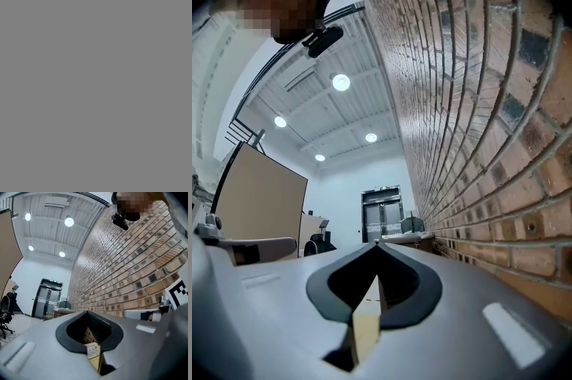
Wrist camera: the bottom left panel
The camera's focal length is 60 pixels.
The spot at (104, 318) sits 81 mm from the camera.
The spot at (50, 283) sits 3829 mm from the camera.
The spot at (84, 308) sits 973 mm from the camera.
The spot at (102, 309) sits 584 mm from the camera.
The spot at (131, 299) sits 366 mm from the camera.
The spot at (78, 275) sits 1985 mm from the camera.
